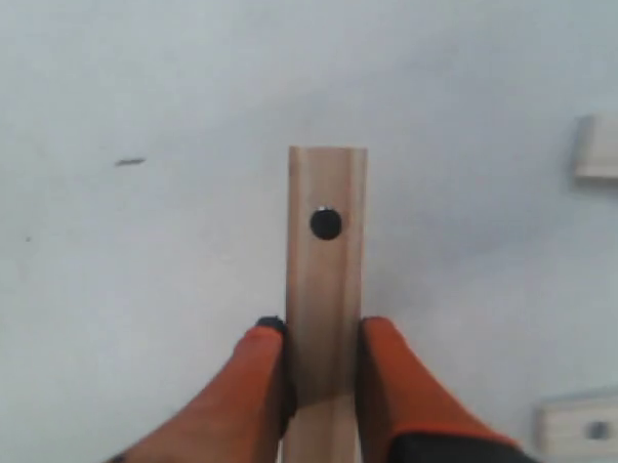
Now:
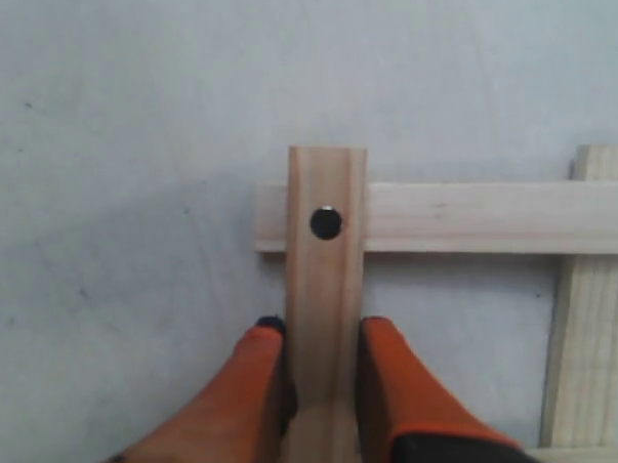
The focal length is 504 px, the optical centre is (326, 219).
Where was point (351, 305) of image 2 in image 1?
moved
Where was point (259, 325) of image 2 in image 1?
on the gripper
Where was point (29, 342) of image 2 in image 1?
[385, 258]
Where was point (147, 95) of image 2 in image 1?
[491, 60]
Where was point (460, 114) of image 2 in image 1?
out of view
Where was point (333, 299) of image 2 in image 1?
moved
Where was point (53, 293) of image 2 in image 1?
[406, 220]
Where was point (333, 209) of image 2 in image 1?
moved
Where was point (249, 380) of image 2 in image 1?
on the gripper
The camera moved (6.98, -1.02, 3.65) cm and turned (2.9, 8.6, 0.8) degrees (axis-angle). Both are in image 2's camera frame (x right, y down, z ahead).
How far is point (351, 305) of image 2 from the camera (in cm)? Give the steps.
Match in image 1: it moved, so can't triangulate
Depth ≈ 11.2 cm
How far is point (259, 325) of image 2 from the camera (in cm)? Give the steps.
Match in image 1: it moves with the camera, so can't triangulate
Depth ≈ 10.9 cm
